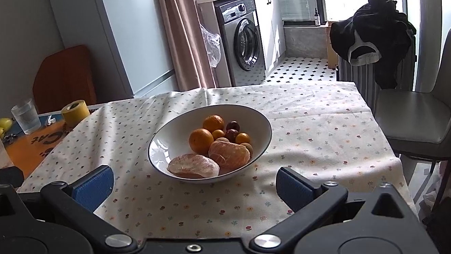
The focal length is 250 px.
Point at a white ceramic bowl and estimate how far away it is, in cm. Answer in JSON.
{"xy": [168, 144], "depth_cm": 45.5}
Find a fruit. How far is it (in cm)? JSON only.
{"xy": [200, 139], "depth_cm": 41.4}
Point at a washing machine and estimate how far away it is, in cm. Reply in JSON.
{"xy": [236, 16], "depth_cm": 185.8}
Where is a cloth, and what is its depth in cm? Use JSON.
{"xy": [327, 135], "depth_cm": 39.0}
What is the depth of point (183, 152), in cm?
44.6
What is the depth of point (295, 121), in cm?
45.2
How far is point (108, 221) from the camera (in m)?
0.338
